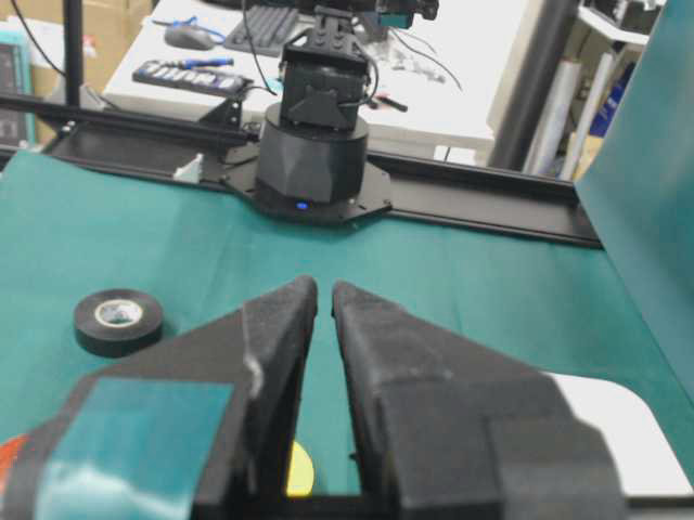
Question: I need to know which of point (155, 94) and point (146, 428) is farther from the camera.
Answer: point (155, 94)

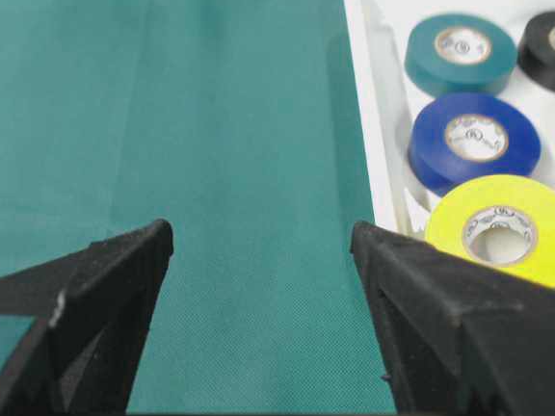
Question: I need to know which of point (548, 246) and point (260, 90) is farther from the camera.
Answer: point (260, 90)

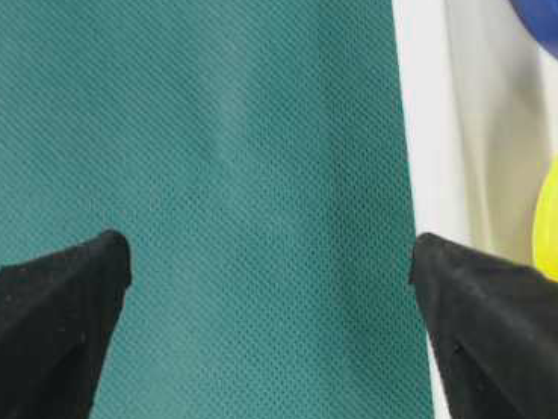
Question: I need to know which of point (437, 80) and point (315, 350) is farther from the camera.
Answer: point (315, 350)

